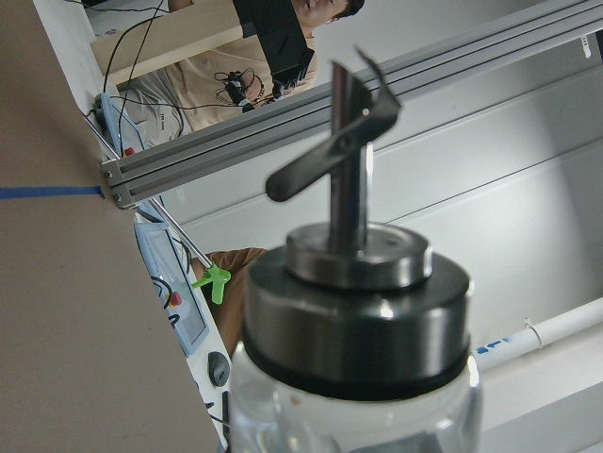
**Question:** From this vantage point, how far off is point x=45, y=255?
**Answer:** Roughly 15in from the viewpoint.

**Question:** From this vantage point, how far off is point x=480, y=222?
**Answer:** Roughly 105in from the viewpoint.

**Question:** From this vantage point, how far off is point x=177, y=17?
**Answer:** Roughly 46in from the viewpoint.

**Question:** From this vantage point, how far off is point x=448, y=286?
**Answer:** Roughly 9in from the viewpoint.

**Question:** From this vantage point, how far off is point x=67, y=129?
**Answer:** Roughly 21in from the viewpoint.

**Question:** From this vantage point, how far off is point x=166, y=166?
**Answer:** Roughly 23in from the viewpoint.

